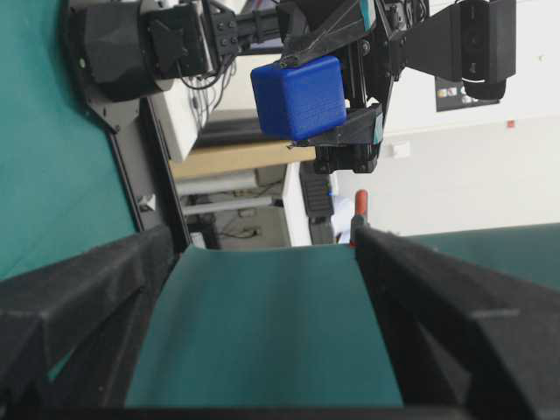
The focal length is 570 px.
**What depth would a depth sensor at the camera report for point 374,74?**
406 mm.

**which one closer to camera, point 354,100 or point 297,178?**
Point 354,100.

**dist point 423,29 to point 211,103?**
974 mm.

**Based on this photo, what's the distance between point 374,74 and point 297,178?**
1832 mm.

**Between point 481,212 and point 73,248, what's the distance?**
2170 mm.

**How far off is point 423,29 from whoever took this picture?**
411 mm.

